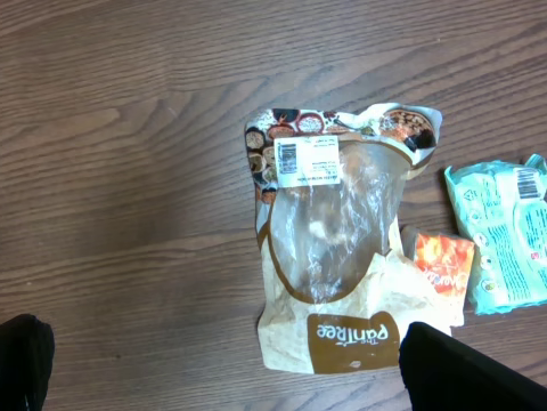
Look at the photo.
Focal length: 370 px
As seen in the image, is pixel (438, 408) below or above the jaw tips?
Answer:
In the image, pixel (438, 408) is below the jaw tips.
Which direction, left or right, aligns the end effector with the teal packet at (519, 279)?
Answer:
Aligning the TCP with the teal packet at (519, 279) requires a shift to the right.
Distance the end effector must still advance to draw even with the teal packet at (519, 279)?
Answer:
Looking down the gripper's axis, the fingertips are behind the teal packet at (519, 279) by 16.5 cm.
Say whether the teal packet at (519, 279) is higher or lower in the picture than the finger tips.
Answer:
The teal packet at (519, 279) is higher in the picture.
